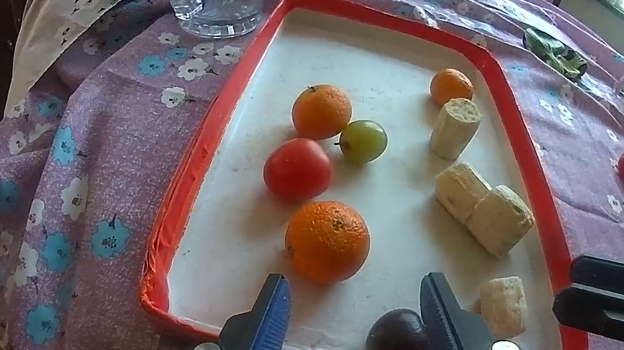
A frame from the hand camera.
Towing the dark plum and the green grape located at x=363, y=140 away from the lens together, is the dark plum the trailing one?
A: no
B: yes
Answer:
B
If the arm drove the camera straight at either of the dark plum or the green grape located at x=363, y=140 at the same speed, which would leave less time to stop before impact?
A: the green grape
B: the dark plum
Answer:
B
